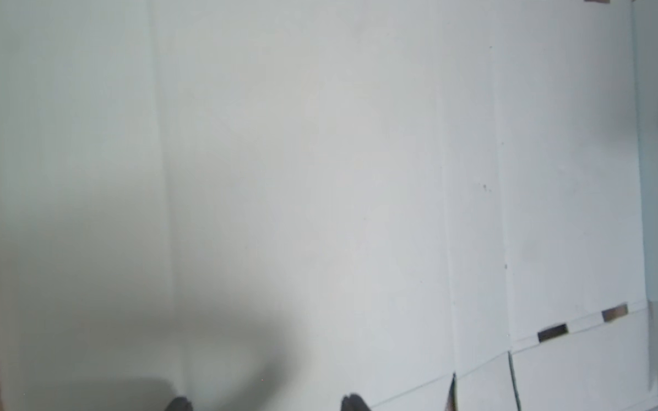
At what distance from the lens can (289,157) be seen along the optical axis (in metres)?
0.113

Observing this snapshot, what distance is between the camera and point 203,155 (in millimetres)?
97

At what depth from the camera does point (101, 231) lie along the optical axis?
0.270 ft

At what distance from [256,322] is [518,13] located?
0.165 metres

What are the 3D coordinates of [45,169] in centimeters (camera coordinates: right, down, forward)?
(-6.6, -0.8, 7.6)

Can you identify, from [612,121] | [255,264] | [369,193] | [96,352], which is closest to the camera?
[96,352]

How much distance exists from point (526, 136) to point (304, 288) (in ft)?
0.403

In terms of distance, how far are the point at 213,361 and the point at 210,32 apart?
0.086 m

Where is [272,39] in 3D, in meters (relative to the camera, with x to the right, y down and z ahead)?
(-0.018, -0.047, 0.110)

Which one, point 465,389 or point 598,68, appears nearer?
point 465,389

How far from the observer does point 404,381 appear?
139 mm

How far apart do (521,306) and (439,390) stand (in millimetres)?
54

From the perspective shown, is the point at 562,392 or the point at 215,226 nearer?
the point at 215,226

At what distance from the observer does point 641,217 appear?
0.746 ft

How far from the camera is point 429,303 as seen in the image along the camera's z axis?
14.5 cm

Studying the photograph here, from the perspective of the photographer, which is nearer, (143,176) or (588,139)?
(143,176)

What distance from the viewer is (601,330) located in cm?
20.8

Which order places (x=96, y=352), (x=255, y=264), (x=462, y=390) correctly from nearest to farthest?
(x=96, y=352) < (x=255, y=264) < (x=462, y=390)

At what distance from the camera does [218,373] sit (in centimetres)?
10.0

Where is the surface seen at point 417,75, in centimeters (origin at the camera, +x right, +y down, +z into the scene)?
(3.1, -4.4, 14.3)

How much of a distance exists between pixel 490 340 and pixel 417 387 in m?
0.041

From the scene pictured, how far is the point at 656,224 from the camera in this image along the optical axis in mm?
223
